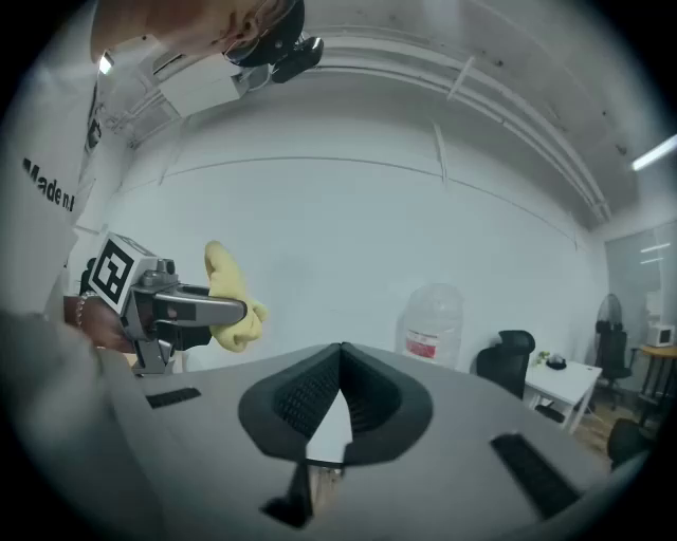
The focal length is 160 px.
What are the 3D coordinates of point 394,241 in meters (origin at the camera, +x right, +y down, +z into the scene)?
(0.295, -0.149, 0.838)

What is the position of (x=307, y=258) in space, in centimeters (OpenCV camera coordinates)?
(-17.1, -5.4, 82.5)

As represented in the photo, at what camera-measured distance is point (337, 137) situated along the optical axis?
0.91m

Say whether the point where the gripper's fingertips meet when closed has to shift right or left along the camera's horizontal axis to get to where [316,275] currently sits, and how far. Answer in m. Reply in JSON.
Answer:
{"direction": "left", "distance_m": 0.112}

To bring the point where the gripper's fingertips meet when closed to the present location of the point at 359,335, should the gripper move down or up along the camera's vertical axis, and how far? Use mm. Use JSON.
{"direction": "down", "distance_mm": 287}

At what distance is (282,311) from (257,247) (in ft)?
1.24

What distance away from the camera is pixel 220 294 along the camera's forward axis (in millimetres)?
177

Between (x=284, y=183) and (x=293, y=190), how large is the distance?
0.09m

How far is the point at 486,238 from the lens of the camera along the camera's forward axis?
84.3cm

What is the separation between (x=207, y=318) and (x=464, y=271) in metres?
1.12

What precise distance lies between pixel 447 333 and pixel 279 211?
3.316ft

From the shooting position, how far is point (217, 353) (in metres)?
0.74

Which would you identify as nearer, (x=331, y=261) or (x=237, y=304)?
(x=237, y=304)

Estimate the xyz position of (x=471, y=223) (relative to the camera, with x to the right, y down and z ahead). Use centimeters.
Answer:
(85.9, -29.7, 85.3)

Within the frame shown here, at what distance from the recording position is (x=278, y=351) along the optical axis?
0.76m

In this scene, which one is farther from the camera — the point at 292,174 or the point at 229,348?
the point at 292,174

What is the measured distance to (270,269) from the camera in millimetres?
815

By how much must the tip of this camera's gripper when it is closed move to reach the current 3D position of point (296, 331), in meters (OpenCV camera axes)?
(-0.214, 0.269, 0.668)

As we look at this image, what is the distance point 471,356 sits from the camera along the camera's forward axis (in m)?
0.74

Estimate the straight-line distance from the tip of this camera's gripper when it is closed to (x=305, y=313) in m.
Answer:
0.72

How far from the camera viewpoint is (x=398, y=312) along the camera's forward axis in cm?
79.0

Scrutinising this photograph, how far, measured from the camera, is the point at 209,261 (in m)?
0.19

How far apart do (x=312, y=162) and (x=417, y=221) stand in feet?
2.41

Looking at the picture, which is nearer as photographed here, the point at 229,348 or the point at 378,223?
the point at 229,348

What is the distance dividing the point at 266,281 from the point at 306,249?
275 mm
